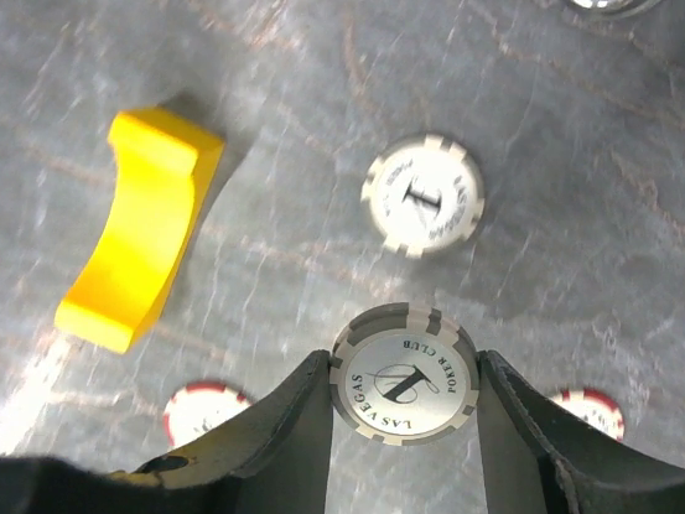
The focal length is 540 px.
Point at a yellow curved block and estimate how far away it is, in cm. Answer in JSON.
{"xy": [169, 151], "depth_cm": 15.3}
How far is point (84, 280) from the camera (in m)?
0.178
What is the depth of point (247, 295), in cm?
19.8
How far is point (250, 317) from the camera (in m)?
0.202
